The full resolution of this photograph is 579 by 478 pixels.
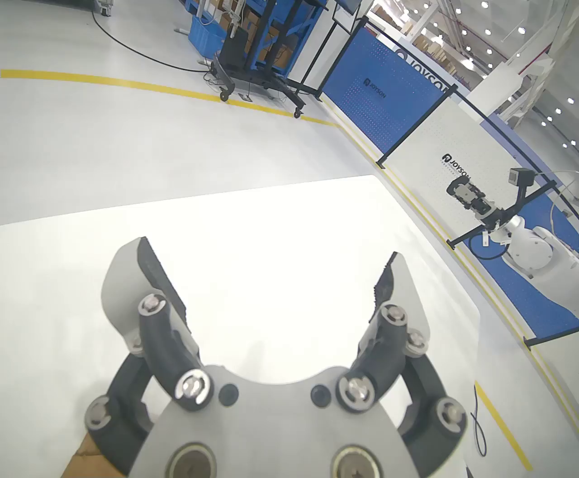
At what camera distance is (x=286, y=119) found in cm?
230.6

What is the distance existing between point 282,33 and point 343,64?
1490 millimetres

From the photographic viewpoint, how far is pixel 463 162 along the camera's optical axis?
7.797 ft

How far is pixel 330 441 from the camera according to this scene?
49mm

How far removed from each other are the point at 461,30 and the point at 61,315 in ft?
20.786

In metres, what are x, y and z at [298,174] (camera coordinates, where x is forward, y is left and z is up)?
(1.758, -0.178, 0.556)

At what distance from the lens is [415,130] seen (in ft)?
8.680

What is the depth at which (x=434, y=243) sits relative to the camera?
2.484 m

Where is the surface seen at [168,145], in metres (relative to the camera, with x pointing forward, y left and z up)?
(1.192, 0.606, 0.549)

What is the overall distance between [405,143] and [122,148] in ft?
10.253

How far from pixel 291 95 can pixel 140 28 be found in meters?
1.582

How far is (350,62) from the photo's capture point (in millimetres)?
2943

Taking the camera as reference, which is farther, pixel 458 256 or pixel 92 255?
pixel 458 256

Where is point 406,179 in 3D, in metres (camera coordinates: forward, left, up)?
(2.887, -1.776, 0.869)

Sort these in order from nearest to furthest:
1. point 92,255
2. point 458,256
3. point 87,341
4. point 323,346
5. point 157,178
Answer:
1. point 87,341
2. point 92,255
3. point 323,346
4. point 157,178
5. point 458,256

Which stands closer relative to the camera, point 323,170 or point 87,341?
point 87,341

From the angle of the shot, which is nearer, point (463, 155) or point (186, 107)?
point (186, 107)

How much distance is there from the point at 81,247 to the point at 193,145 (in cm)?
128.7

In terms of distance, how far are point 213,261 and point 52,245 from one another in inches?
6.36

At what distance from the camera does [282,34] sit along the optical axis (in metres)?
1.993

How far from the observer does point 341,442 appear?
49mm

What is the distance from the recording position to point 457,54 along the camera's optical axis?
344.9 centimetres

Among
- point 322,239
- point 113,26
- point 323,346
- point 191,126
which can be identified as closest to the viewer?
point 323,346
